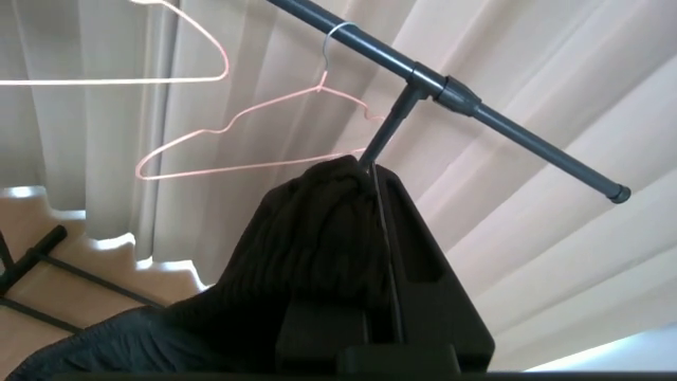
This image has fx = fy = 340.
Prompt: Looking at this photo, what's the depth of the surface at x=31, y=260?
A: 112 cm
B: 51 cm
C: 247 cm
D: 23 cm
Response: A

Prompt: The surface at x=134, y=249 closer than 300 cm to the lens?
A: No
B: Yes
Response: B

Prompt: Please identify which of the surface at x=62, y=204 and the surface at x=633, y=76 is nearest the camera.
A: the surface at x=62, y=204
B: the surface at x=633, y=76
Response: B

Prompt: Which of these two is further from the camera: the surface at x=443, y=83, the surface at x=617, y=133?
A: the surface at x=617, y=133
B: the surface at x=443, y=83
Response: A

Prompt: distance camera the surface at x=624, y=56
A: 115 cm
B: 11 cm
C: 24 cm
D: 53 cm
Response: D

